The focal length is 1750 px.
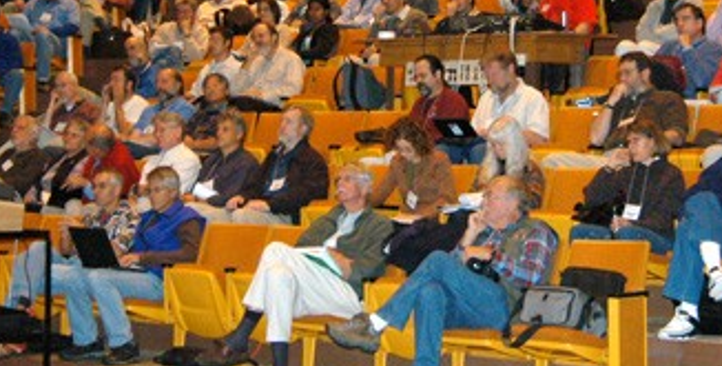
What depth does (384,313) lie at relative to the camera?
21.8ft

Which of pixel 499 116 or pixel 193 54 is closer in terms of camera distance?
pixel 499 116

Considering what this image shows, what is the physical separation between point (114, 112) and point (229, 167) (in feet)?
6.66

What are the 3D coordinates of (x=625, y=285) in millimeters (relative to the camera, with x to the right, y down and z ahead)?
(952, 366, 6319)

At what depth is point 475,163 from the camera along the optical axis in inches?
331

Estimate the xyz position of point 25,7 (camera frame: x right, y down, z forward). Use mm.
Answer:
(-2479, -1293, 12835)

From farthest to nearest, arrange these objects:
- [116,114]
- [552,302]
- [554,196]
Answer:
[116,114], [554,196], [552,302]

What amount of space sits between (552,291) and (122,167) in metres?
3.37

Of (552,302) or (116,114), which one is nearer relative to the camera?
(552,302)

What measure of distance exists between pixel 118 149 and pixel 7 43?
3.07m

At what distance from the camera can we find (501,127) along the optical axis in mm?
7756

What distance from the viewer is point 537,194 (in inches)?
297

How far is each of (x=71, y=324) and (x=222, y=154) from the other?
125cm

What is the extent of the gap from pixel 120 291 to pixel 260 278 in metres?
1.15

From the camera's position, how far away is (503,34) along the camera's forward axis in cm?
970

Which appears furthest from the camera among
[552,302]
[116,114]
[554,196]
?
[116,114]

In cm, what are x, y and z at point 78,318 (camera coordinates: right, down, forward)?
(-128, 61, 791)

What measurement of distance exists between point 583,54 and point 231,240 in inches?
110

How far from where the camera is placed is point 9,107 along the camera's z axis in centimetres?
1162

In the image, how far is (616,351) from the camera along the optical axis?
6.10 metres

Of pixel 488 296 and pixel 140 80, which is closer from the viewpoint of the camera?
pixel 488 296

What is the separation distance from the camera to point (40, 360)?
26.4 feet

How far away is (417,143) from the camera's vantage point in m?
7.64
